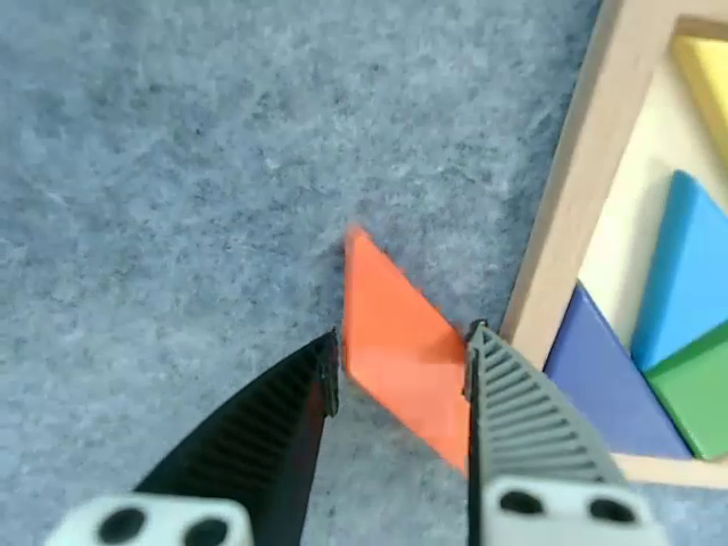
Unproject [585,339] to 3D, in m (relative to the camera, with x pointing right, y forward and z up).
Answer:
(0.052, 0.121, -0.015)

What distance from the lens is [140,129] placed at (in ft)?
0.356

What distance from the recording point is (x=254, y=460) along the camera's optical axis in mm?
89

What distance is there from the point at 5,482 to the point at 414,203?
0.152m

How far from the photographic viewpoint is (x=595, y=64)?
3.80 inches

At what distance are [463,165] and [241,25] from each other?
5.3cm

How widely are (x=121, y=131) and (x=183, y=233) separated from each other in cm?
2.5

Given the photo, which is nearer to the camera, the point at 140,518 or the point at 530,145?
the point at 140,518

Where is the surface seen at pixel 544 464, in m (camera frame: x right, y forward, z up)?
(0.028, 0.082, -0.030)

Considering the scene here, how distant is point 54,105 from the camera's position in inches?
4.19

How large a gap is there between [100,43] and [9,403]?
10.2 centimetres

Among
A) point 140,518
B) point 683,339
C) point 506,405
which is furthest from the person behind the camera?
point 683,339

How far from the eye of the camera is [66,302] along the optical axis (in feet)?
0.419

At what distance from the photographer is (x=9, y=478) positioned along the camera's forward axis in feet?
0.513

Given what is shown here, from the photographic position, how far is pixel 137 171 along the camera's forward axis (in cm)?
11.3

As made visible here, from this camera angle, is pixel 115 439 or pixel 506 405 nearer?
pixel 506 405

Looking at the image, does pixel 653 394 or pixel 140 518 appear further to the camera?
pixel 653 394

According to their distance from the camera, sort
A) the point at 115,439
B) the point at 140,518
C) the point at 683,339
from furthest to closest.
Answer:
1. the point at 115,439
2. the point at 683,339
3. the point at 140,518

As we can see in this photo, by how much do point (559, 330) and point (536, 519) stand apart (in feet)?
0.197

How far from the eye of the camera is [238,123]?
0.108 metres

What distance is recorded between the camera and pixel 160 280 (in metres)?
0.125

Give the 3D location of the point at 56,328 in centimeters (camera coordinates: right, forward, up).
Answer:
(-7.8, 13.1, -1.4)

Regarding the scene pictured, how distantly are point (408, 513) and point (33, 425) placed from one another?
0.114m
